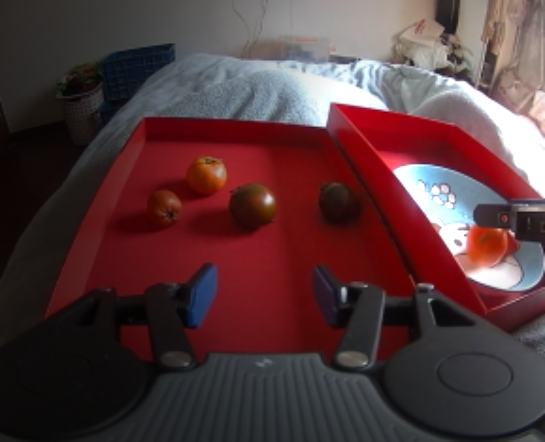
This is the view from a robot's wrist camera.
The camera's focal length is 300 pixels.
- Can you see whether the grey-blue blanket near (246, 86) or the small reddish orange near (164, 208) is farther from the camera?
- It would be the grey-blue blanket.
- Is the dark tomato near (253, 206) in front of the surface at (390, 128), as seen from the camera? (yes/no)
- yes
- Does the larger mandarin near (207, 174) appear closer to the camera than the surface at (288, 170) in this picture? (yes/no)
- yes
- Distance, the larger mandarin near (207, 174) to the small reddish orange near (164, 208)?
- About 5.9cm.
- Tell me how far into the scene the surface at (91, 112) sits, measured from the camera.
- 144.5cm, roughly.
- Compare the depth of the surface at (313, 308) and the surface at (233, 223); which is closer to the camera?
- The surface at (313, 308) is in front.
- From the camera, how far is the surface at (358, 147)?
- Depth: 29.7cm.
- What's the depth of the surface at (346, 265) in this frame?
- I'd say 23.8cm.
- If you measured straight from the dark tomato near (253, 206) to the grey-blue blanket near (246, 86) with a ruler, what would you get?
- 24.8cm or so.
